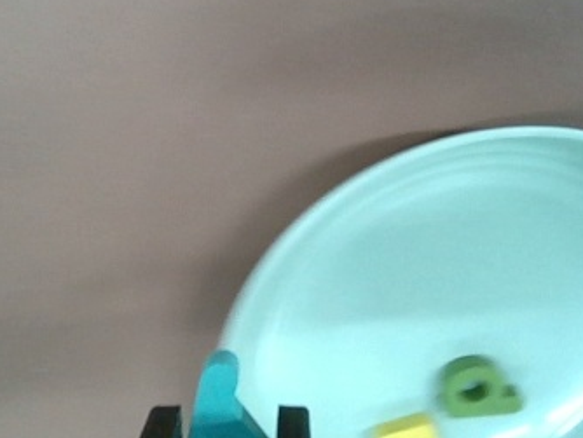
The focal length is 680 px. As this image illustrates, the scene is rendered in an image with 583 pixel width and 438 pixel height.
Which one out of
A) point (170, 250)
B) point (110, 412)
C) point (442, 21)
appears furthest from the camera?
point (110, 412)

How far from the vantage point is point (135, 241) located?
0.797 feet

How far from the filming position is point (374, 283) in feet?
0.82

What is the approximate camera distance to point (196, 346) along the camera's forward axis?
0.858 ft

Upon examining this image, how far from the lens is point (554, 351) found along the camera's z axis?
271 mm

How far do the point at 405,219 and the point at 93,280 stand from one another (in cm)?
11.6

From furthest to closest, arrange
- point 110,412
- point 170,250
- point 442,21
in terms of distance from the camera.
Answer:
point 110,412
point 170,250
point 442,21

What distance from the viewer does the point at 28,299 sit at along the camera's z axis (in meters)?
0.25

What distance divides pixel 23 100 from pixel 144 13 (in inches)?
1.96

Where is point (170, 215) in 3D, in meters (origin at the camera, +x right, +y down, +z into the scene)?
(-0.043, -0.001, 0.240)

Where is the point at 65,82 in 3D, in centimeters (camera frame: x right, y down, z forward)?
(-7.5, -4.5, 22.0)

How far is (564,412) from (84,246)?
0.20m

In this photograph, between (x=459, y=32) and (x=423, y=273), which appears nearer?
(x=459, y=32)

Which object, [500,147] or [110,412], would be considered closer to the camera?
[500,147]

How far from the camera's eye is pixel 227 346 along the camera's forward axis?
22.9cm

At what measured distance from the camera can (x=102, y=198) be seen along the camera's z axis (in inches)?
9.28

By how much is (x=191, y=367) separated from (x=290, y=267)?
0.210 feet

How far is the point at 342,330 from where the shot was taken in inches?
10.13

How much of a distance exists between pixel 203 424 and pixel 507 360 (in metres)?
0.16

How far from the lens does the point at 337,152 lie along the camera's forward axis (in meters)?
0.24

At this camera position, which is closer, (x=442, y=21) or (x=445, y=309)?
(x=442, y=21)

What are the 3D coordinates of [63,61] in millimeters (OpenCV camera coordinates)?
(-74, -51, 217)

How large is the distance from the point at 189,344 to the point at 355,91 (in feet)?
0.38
